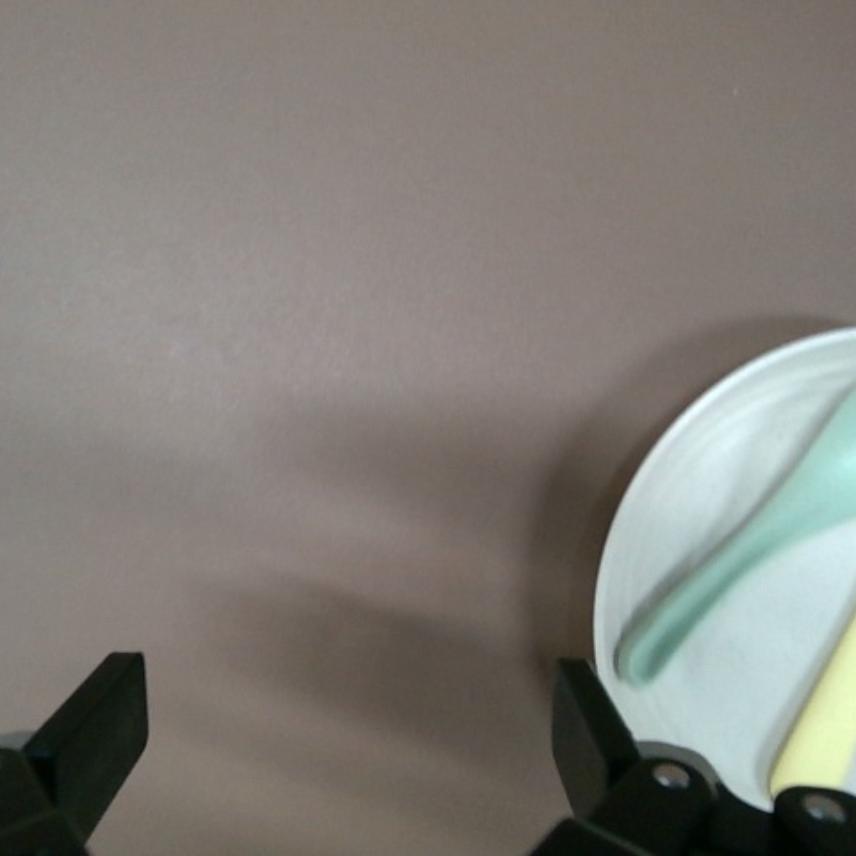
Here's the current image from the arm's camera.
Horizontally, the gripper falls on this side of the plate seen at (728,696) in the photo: left
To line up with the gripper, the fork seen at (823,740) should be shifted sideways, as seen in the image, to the left.
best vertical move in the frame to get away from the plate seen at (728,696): up
